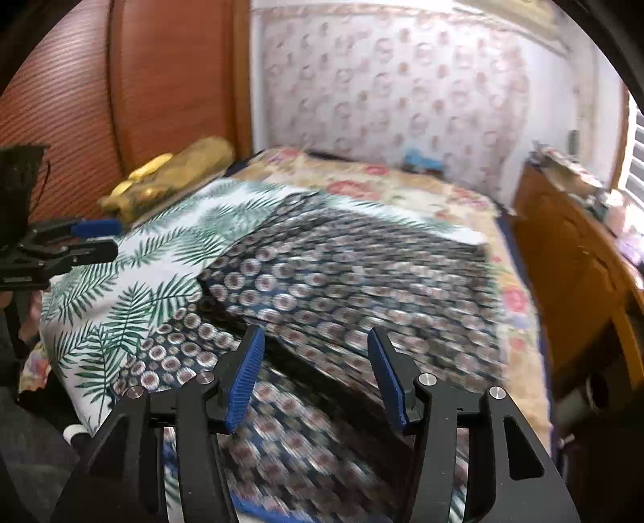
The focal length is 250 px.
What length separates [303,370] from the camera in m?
0.16

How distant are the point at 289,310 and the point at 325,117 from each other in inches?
83.51

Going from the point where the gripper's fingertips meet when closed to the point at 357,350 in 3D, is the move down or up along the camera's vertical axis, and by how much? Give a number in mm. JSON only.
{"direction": "down", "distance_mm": 24}

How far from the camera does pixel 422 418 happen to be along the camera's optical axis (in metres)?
0.06

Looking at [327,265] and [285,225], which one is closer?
[327,265]

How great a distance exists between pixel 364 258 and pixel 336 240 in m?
0.04

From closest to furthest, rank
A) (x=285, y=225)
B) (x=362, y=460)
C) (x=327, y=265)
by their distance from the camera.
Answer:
1. (x=362, y=460)
2. (x=327, y=265)
3. (x=285, y=225)

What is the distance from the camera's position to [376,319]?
20.2cm

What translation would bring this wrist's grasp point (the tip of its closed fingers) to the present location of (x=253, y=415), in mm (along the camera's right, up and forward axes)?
(-42, -60, 8)

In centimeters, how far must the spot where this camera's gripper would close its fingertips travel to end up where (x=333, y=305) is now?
8.2

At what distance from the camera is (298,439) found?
0.12 m

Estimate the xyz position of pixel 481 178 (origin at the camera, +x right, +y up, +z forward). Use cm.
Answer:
(135.6, 72.0, 160.6)

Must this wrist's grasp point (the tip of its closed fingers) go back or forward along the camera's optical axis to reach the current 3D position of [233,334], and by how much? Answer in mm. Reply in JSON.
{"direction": "forward", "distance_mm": 66}

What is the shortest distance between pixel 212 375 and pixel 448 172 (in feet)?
7.03

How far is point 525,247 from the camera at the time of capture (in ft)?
4.29

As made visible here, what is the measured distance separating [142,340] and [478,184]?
7.309 feet

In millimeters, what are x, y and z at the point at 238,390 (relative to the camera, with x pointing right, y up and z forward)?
(-27, -43, 75)

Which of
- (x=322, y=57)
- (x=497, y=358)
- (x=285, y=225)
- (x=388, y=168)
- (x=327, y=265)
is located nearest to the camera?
(x=497, y=358)

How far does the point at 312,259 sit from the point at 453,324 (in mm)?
153

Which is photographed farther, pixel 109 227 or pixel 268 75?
pixel 268 75

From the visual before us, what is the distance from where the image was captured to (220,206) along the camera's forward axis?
1.297ft

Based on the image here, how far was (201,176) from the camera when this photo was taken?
1.456 ft

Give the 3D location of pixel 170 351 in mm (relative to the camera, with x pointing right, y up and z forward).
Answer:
(-123, -72, 176)

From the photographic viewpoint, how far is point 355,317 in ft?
0.66

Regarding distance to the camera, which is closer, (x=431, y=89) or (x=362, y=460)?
(x=362, y=460)

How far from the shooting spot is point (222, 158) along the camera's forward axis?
482mm

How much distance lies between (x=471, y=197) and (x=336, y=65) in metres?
1.49
